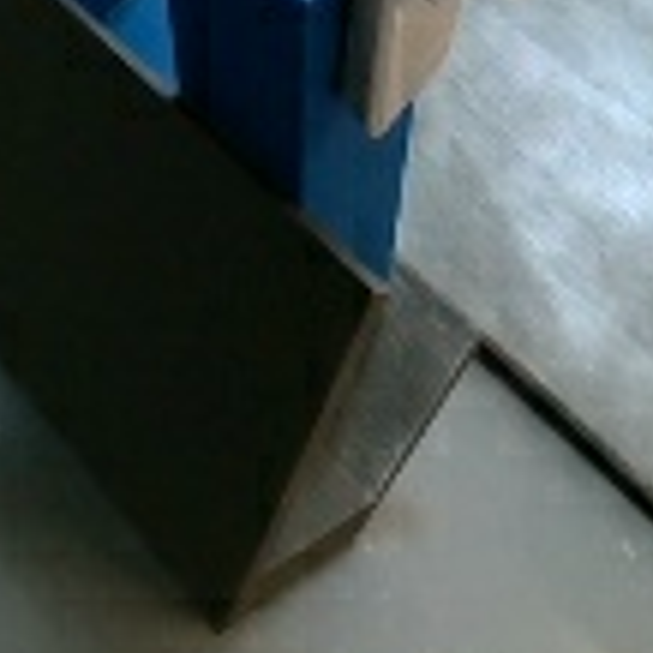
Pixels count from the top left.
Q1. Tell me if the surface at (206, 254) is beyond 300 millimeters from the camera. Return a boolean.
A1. false

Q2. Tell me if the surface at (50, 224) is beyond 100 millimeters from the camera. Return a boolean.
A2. true

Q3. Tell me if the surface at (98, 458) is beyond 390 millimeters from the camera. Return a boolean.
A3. false

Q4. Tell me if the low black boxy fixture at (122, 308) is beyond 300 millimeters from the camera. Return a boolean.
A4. false

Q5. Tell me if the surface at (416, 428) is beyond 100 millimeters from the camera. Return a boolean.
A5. true

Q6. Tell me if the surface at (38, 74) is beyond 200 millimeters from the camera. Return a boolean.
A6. false

